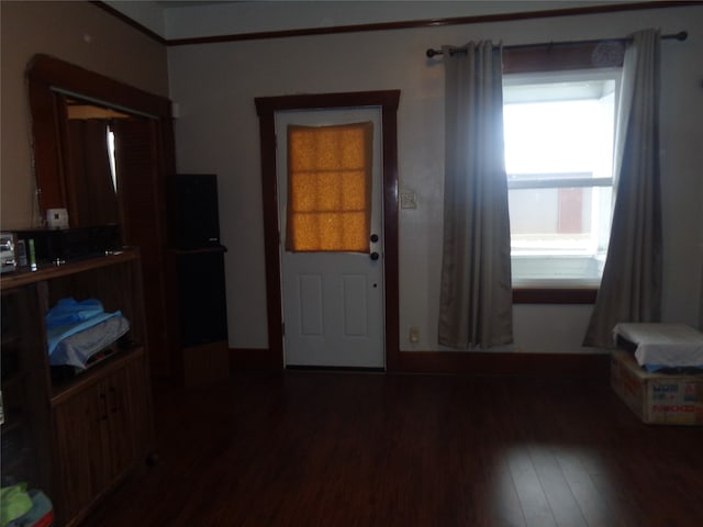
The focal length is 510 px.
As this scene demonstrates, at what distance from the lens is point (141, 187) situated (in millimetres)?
3723

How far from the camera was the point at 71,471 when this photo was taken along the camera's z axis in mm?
2047

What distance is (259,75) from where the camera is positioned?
383cm

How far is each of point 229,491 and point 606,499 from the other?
1.71 m

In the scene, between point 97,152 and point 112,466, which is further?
point 97,152

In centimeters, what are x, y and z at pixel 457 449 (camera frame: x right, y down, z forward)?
(57, 100, 272)

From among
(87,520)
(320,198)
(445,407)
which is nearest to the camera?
(87,520)

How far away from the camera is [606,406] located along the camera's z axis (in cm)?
321

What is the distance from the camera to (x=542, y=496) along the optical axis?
2273 millimetres

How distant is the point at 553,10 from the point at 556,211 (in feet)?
4.52

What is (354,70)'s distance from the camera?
3715mm

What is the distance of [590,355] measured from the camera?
145 inches

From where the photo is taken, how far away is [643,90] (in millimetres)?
3287

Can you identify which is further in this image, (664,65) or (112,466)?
(664,65)

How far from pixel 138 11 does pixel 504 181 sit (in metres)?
2.78

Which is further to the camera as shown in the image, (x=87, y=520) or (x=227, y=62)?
(x=227, y=62)

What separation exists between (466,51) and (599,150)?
47.6 inches

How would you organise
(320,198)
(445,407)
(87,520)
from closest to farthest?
(87,520) < (445,407) < (320,198)

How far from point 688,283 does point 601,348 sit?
29.6 inches

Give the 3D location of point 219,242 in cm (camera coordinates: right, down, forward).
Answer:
(-100, -16, 382)

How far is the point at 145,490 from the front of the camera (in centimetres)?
241

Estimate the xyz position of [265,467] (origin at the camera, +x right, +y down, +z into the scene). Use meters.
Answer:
(-0.44, 1.04, 2.58)

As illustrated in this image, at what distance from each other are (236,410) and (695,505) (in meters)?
2.49
